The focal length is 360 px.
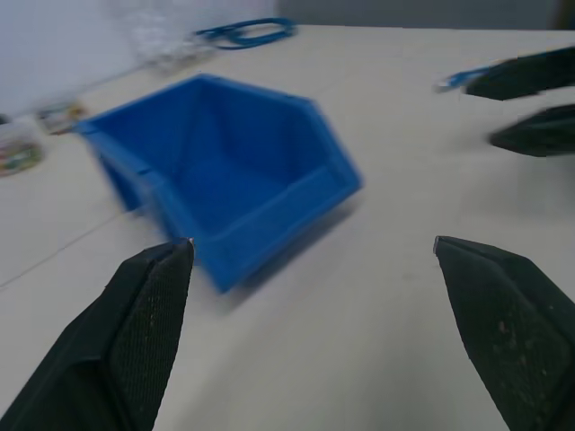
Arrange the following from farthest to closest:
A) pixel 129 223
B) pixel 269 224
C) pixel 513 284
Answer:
pixel 129 223 > pixel 269 224 > pixel 513 284

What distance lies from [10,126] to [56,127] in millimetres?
58

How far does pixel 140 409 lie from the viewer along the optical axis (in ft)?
0.214

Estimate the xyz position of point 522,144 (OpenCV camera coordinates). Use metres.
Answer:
(0.141, -0.044, 0.210)

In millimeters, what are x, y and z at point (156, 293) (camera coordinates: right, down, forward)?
(-27, 16, 74)

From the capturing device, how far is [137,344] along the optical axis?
6.5 cm

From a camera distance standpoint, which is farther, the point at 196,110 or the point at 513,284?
the point at 196,110

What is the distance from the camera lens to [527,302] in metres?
0.064

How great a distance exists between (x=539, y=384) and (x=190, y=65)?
693mm

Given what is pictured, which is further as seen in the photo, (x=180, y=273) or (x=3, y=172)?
(x=3, y=172)

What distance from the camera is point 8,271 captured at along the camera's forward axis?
271 millimetres

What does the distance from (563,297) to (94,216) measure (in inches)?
12.96

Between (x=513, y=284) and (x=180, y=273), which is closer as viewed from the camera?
(x=513, y=284)

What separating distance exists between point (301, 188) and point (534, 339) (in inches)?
6.34

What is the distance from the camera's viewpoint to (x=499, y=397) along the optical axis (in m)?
0.072

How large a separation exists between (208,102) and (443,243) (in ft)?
0.883

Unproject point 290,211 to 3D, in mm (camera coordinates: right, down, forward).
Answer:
(2, -3, 208)

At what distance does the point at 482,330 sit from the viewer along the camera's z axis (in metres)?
0.078

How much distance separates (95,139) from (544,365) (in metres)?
0.261

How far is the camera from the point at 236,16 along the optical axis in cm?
77.8

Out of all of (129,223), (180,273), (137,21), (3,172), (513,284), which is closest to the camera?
(513,284)

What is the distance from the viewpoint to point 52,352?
0.193 ft

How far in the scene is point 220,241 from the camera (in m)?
0.184
